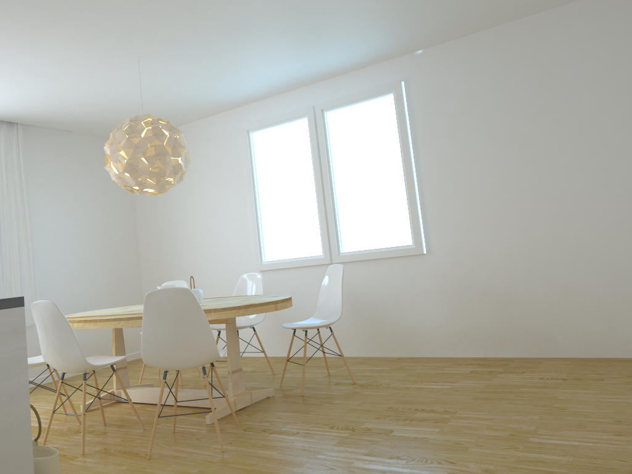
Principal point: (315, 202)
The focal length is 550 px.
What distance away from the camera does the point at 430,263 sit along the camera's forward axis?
15.7ft

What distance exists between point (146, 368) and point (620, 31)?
5.40 m

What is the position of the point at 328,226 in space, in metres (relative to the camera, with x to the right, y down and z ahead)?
(0.12, 0.24, 5.31)

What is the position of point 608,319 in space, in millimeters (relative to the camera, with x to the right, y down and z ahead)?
(2162, 865, 4041)

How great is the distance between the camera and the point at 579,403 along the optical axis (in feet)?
10.0

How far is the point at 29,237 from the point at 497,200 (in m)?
4.61

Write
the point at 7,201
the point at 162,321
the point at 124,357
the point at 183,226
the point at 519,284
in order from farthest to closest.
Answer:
the point at 183,226 > the point at 7,201 > the point at 519,284 > the point at 124,357 > the point at 162,321

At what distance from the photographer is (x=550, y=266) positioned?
4266mm

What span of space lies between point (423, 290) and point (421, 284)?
51 mm

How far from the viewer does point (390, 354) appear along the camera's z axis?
498cm

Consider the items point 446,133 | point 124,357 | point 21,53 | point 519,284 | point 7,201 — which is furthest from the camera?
point 7,201

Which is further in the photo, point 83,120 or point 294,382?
point 83,120

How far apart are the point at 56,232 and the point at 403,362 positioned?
3958 millimetres

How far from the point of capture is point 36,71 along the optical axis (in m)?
4.40

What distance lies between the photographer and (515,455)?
7.99 ft

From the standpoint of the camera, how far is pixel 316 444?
9.45 feet

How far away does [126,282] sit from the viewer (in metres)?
6.63

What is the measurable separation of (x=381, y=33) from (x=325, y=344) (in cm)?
294

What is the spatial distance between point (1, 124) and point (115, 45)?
2308mm

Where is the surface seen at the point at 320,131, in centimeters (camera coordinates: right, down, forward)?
(4, -70, 539)

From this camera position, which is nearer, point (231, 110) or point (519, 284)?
point (519, 284)

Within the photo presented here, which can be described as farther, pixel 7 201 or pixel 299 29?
pixel 7 201

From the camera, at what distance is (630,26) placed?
13.1 feet
